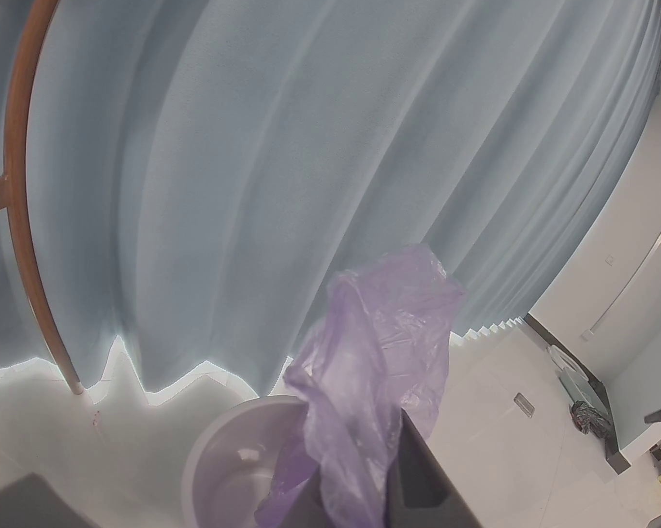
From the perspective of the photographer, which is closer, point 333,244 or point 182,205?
point 182,205

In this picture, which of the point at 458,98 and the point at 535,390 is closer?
the point at 458,98

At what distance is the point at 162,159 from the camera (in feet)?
0.69

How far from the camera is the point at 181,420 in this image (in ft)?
1.31

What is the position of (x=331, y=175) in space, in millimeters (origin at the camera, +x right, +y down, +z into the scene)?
(0, -104, 287)

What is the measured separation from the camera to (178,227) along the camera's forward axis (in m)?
0.27

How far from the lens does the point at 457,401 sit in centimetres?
75.4

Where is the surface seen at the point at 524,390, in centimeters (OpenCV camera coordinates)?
(96.4, 63.8, 92.9)

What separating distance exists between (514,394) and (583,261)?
1.61m

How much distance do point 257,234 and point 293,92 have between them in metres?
0.18

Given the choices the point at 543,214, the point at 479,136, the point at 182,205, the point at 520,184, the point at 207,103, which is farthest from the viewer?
the point at 543,214

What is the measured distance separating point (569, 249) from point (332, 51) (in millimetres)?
2107

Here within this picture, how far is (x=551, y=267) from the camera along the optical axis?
4.264 ft

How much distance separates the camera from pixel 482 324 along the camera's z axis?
114.8 centimetres

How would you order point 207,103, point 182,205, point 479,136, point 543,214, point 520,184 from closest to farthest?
point 207,103 → point 182,205 → point 479,136 → point 520,184 → point 543,214

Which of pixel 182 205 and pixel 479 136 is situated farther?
pixel 479 136

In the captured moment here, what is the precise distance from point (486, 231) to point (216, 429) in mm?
722

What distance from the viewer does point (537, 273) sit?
1152 mm

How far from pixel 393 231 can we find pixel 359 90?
0.742 feet

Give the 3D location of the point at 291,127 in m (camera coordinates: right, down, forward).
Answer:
(-0.049, -0.158, 0.274)

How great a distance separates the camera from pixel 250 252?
33.8 centimetres

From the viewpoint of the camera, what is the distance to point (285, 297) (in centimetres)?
35.7

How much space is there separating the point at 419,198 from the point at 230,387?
506 mm
